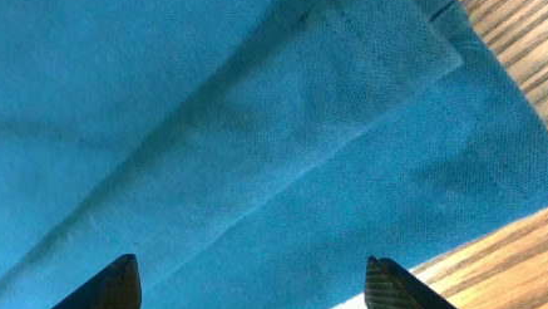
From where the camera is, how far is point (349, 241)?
0.598ft

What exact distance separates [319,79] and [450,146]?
0.055 metres

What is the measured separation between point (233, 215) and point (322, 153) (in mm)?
52

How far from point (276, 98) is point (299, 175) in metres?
0.034

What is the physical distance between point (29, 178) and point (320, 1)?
0.174 m

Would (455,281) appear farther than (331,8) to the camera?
Yes

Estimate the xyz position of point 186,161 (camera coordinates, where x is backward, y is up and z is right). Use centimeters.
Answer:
(-18.0, -0.3, -3.9)

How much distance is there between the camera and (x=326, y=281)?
195mm

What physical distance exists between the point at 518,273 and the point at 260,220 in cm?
11.1

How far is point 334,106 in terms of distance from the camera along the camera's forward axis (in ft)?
0.500

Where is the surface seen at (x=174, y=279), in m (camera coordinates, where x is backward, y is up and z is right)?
(-0.216, -0.065, -0.052)

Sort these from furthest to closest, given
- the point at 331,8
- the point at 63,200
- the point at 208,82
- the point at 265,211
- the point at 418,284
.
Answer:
the point at 63,200, the point at 265,211, the point at 208,82, the point at 331,8, the point at 418,284

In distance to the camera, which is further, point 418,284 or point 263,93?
point 263,93

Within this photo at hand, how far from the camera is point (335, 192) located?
0.173m

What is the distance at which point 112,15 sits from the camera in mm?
162

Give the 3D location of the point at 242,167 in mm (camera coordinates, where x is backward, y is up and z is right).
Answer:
(-173, -5, -13)

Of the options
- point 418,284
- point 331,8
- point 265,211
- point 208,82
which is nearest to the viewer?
point 418,284

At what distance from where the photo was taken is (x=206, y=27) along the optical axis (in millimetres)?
156

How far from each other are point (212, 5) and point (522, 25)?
0.358 feet

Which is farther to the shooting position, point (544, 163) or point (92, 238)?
point (92, 238)

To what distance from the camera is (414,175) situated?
0.162 m

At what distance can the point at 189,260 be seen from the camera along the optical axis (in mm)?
207

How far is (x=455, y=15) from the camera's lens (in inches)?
5.26
